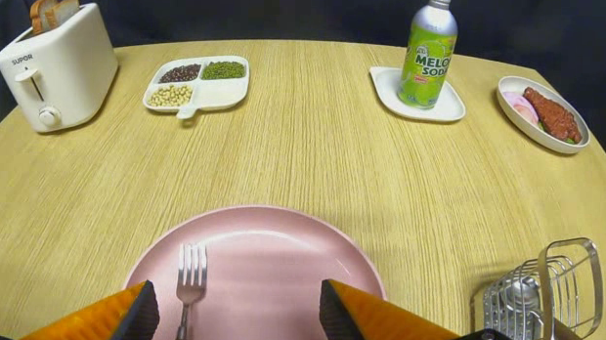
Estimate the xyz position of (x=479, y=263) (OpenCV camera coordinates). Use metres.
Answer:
(0.176, 0.102, 0.264)

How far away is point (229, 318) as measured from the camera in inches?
8.49

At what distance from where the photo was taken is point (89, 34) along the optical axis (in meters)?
0.348

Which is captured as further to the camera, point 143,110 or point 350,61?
point 350,61

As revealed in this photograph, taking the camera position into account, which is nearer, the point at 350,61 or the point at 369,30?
the point at 350,61

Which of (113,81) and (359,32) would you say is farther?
(359,32)

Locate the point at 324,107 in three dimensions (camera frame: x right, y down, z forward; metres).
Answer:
(0.032, -0.096, 0.430)

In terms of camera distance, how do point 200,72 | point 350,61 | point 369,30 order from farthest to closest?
point 369,30, point 350,61, point 200,72

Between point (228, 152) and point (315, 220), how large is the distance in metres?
0.150

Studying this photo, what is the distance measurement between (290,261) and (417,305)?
0.392 ft

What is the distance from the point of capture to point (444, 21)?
12.75 inches

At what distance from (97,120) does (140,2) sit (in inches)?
17.46

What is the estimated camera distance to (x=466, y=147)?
38.5 cm

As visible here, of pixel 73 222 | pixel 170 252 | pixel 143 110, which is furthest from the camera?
pixel 143 110

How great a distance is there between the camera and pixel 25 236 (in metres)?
0.239

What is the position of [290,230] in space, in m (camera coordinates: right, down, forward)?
(-0.009, 0.059, 0.272)

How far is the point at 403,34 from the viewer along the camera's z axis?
2.117 feet

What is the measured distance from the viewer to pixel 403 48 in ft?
1.996

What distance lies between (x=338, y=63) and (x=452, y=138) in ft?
0.823

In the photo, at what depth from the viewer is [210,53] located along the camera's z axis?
54.4 centimetres

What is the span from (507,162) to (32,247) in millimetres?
576

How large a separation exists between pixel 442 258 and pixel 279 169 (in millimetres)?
198

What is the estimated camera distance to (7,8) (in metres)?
0.470
